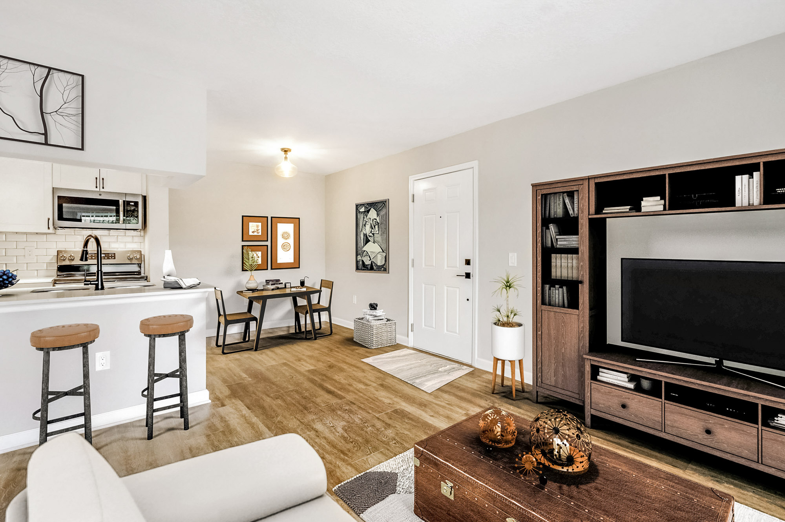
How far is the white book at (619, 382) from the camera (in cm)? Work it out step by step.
Opposite edges: (597, 378), (636, 386)
True size ≈ 27.6 cm
Size in pixels = √((636 - 597)² + (386 - 378)²) = 40 px
Focal length ≈ 370 px
Depth = focal length · true size / size in pixels = 370 · 27.6 / 40 = 255.3 cm
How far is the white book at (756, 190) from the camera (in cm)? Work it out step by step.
Opposite edges: (755, 171), (755, 205)
True size ≈ 19.4 cm
Size in pixels = 205 - 171 = 34 px
Depth = focal length · true size / size in pixels = 370 · 19.4 / 34 = 211.1 cm
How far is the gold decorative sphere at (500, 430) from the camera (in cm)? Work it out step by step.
Opposite edges: (498, 408), (498, 447)
True size ≈ 18.4 cm
Size in pixels = 447 - 408 = 39 px
Depth = focal length · true size / size in pixels = 370 · 18.4 / 39 = 174.6 cm
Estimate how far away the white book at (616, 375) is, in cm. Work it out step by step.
Opposite edges: (599, 371), (630, 378)
True size ≈ 22.4 cm
Size in pixels = √((630 - 599)² + (378 - 371)²) = 32 px
Depth = focal length · true size / size in pixels = 370 · 22.4 / 32 = 259.0 cm
